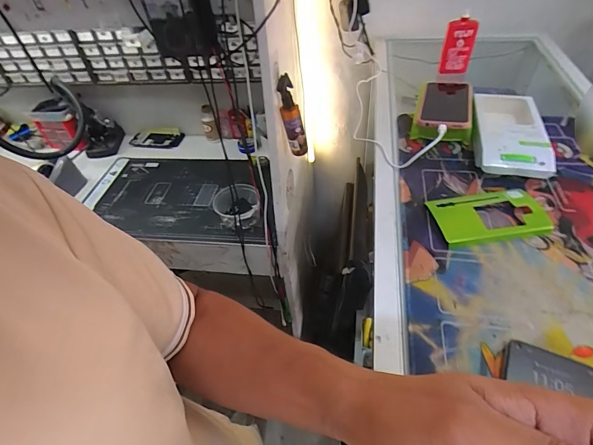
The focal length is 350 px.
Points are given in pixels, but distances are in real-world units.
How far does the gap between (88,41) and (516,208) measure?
92.5 centimetres

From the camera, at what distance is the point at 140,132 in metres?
1.10

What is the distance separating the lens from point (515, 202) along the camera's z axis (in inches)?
18.03

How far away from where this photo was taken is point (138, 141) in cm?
108.3

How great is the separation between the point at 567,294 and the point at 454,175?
0.21m

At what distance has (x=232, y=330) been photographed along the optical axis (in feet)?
1.03

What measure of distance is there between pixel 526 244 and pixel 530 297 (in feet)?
0.24

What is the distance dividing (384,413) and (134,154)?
1.09m

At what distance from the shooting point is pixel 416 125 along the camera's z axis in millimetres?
560

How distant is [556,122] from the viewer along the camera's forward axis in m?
0.58

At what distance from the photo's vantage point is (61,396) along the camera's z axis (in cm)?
16.4

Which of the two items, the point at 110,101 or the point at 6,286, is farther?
the point at 110,101

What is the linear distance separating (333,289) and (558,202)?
27.20 inches

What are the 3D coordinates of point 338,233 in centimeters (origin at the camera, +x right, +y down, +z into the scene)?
(16.1, 4.3, 133.4)

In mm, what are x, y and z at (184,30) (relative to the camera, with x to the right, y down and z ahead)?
(-186, -319, 585)

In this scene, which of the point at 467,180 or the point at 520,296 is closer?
the point at 520,296

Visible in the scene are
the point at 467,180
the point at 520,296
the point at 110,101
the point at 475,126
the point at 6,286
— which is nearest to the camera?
the point at 6,286

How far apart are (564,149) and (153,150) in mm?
1009

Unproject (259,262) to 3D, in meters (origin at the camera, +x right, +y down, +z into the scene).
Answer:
(-0.090, 0.095, 0.847)

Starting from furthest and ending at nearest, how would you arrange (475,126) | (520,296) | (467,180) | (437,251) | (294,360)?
1. (475,126)
2. (467,180)
3. (437,251)
4. (520,296)
5. (294,360)

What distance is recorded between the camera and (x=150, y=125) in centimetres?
112.7

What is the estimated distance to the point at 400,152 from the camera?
56.1 centimetres

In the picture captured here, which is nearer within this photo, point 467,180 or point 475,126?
point 467,180
